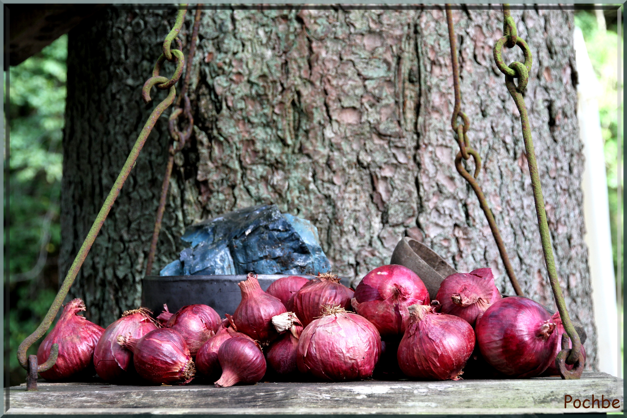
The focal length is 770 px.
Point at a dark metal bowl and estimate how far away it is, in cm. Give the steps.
Location: (200, 291)
Endpoints: (141, 295), (347, 280)
Span in pixels = √((347 − 141)² + (295 − 280)²) = 207 px
Physical span ≈ 22.9 cm
Distance from the camera = focal length × physical span ÷ span in pixels = 770 × 22.9 ÷ 207 = 85.2 cm
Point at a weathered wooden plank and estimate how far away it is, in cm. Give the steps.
Location: (320, 398)
Endpoints: (12, 402), (618, 393)
Span in pixels = √((618 − 12)² + (402 − 393)²) = 606 px
Physical span ≈ 51.2 cm
Distance from the camera = focal length × physical span ÷ span in pixels = 770 × 51.2 ÷ 606 = 65.1 cm
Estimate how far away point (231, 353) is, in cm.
69.9
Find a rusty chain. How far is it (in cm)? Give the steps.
Location: (108, 205)
Endpoints: (27, 390), (184, 4)
Span in pixels = √((184 − 27)² + (390 − 4)²) = 417 px
Physical span ≈ 42.1 cm
Distance from the camera = focal length × physical span ÷ span in pixels = 770 × 42.1 ÷ 417 = 77.7 cm
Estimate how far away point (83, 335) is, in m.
0.81
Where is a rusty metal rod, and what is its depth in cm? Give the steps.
Location: (536, 182)
Endpoints: (503, 4), (574, 378)
Span in pixels = √((574 − 503)² + (378 − 4)²) = 381 px
Physical span ≈ 36.7 cm
Distance from the camera = focal length × physical span ÷ span in pixels = 770 × 36.7 ÷ 381 = 74.2 cm
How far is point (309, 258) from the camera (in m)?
0.99
